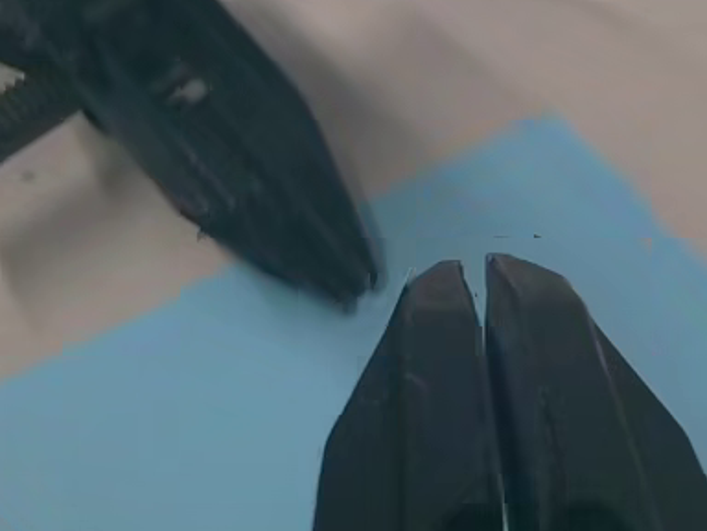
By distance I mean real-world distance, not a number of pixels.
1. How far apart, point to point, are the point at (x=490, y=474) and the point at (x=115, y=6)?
11.6 cm
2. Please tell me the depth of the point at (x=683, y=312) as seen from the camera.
13.6 cm
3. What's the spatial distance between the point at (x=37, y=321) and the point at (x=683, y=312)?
13.9 cm
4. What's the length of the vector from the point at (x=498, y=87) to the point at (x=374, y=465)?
13.7 cm
